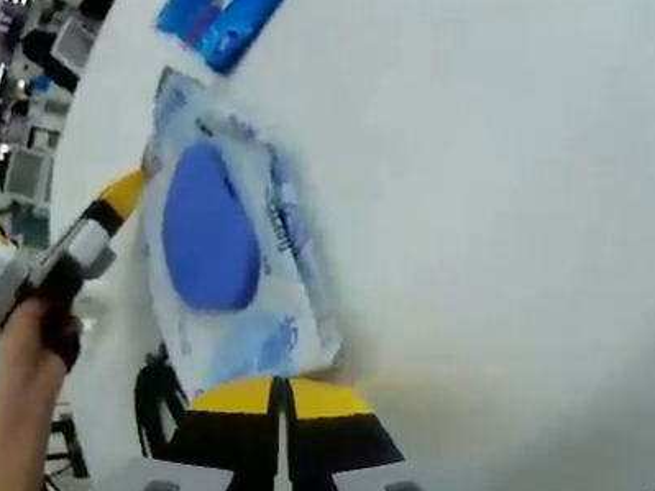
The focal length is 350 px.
Please compare the point at 324,48 and the point at 381,293 and say which is nearer to the camera.
a. the point at 324,48
b. the point at 381,293
-> b
Distance of the point at 283,38 from the lens?
a. 0.295 m
b. 0.172 m
c. 0.505 m
d. 0.101 m
-> b
Need to know how much deeper the point at 48,63 is than the point at 485,18.
a. 2.445 m
b. 1.334 m
-> b
Of the point at 183,199 and the point at 30,242, is the latter farther from the camera?
a. No
b. Yes
-> b
Give the 3D distance separating the point at 30,242 and the point at 183,199.
a. 2.191 m
b. 3.736 m
-> b
